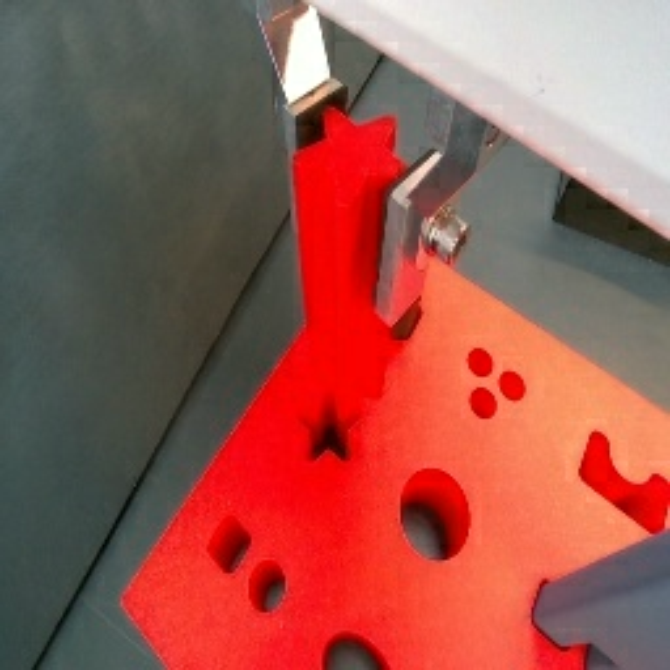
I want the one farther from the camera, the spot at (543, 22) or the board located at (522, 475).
The farther one is the board located at (522, 475).
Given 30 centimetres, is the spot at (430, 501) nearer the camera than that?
Yes.
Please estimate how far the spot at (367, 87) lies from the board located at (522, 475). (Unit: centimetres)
Best guess: 34.3 centimetres.
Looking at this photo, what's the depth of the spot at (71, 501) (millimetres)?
It's about 240 millimetres away.
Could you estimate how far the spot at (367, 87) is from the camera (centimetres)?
It's roughly 43.7 centimetres from the lens.
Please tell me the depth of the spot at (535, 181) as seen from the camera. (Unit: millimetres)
374 millimetres, roughly.
